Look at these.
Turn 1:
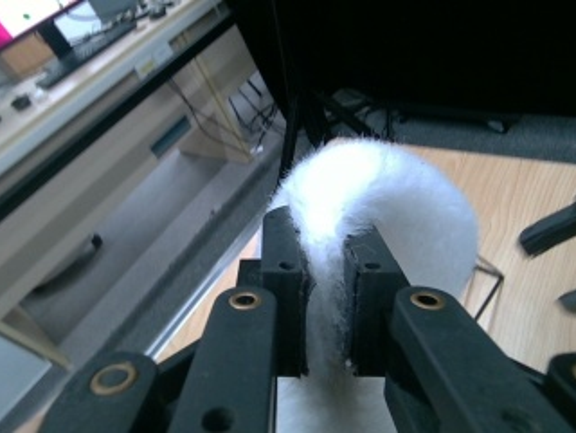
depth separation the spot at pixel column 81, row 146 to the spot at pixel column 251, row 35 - 0.45 meters
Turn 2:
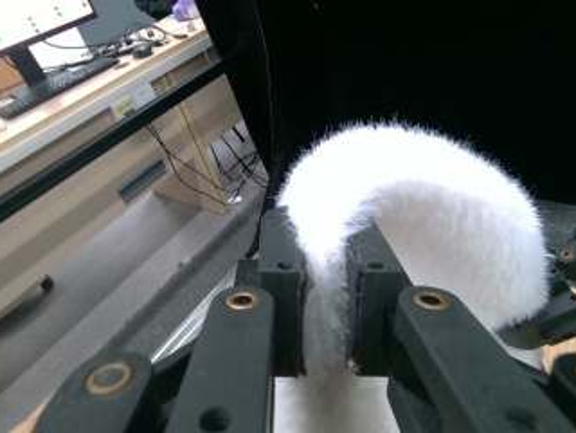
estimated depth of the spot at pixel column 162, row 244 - 1.72 meters
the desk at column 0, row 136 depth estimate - 1.09 meters
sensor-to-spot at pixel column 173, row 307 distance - 1.43 meters
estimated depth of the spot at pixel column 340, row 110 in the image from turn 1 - 1.61 meters
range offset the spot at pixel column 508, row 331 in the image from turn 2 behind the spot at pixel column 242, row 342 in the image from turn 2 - 0.14 meters
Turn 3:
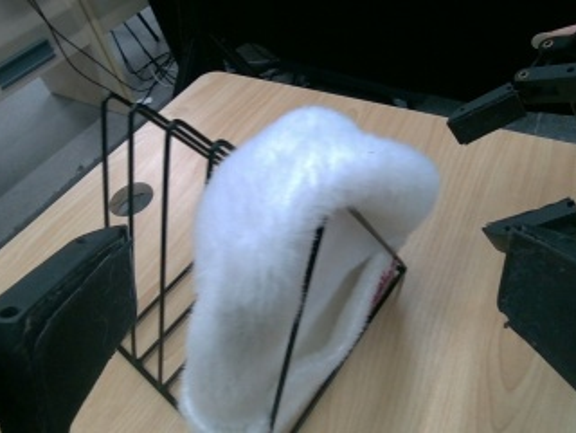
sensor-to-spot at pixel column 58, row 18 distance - 1.25 meters
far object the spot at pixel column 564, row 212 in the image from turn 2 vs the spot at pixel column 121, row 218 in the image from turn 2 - the spot at pixel column 121, row 218 in the image from turn 2
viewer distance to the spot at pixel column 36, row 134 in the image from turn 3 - 1.59 meters
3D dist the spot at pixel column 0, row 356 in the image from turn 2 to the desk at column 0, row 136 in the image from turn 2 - 0.88 meters
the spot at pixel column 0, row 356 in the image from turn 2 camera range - 1.44 meters
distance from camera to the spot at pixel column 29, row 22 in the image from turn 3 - 1.17 meters
